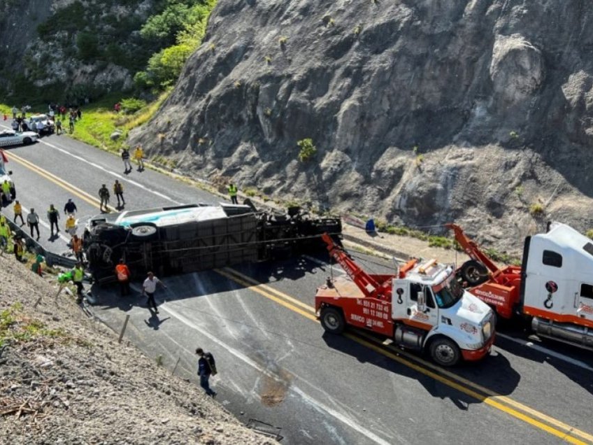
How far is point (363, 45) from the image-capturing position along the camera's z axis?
32.2 metres

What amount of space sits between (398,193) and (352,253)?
13.9 feet

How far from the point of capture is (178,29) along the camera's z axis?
175 ft

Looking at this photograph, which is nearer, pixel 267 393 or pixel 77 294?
pixel 267 393

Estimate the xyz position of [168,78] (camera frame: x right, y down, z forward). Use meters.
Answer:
(-9.27, -10.38, 47.00)

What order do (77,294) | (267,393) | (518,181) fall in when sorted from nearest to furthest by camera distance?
(267,393) → (77,294) → (518,181)

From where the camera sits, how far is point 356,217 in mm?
27250

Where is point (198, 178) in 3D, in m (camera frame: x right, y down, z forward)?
(-5.04, -2.29, 33.59)

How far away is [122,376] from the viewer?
13.8 m

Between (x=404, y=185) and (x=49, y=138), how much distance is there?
26.7 m

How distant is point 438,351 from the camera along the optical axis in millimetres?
16766

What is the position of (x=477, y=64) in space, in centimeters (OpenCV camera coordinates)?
(791, -693, 2848)

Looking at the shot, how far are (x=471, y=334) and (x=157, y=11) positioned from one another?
48.9m

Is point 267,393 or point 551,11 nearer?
point 267,393

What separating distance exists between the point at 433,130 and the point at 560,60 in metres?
5.83

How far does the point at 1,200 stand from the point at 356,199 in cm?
1640

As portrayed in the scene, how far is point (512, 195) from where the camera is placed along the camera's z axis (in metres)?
24.9

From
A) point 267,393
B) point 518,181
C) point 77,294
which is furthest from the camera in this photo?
point 518,181

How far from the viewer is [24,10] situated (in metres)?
63.4

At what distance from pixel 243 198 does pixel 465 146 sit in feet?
34.1

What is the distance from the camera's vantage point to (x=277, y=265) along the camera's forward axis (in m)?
23.5

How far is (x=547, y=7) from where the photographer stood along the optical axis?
28.1 meters

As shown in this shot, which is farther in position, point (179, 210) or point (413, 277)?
point (179, 210)
